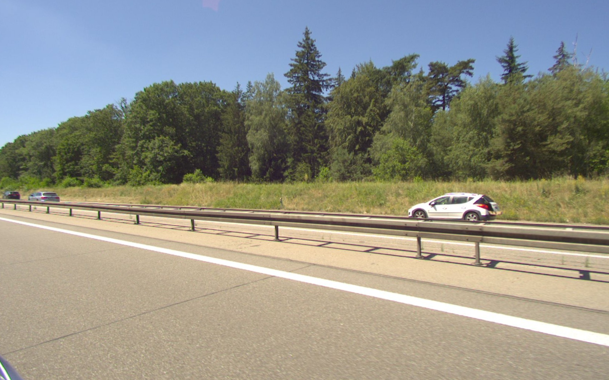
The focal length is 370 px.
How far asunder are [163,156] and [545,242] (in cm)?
7521

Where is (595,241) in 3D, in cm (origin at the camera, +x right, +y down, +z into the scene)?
(422, 72, 552)

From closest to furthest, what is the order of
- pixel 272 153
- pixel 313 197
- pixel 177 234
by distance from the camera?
1. pixel 177 234
2. pixel 313 197
3. pixel 272 153

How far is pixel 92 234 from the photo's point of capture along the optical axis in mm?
11605

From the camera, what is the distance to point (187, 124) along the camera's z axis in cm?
7828

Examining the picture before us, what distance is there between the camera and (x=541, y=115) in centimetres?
3557

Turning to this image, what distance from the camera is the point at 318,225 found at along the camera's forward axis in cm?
867

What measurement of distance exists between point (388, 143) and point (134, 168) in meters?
55.2

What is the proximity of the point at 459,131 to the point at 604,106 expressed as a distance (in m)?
15.4

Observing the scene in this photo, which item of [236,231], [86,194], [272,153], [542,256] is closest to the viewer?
[542,256]

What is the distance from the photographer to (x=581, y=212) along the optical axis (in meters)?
21.6

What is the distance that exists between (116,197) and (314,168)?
113ft

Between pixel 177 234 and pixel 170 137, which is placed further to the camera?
pixel 170 137

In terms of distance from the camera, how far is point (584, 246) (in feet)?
18.2

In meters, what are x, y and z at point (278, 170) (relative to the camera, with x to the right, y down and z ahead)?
(-4.32, -3.15, 61.05)

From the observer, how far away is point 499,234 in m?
6.29

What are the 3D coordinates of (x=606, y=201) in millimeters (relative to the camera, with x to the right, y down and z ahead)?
(17249, 634, 21651)

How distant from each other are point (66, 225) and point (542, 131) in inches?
1547

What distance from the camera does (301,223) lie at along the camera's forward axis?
9.00 m

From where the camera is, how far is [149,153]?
77.3 m

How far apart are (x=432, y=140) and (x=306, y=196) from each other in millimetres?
21420

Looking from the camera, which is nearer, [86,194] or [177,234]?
[177,234]
